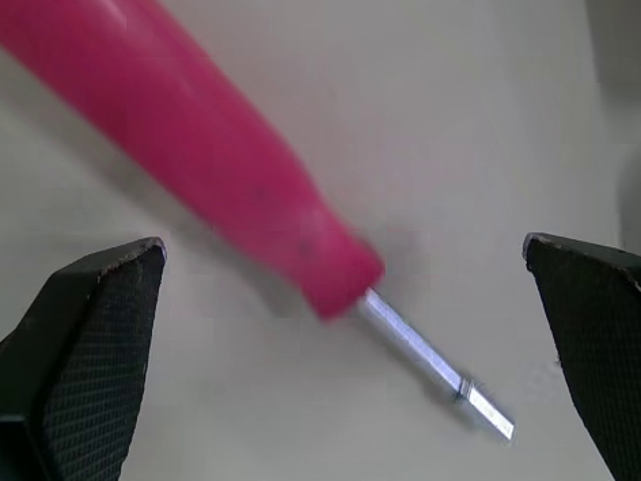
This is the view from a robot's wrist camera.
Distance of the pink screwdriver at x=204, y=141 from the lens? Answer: Roughly 92 mm.
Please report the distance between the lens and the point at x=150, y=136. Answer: Roughly 89 mm.
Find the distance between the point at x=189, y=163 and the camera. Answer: Roughly 93 mm.
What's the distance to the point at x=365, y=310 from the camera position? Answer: Roughly 126 mm.
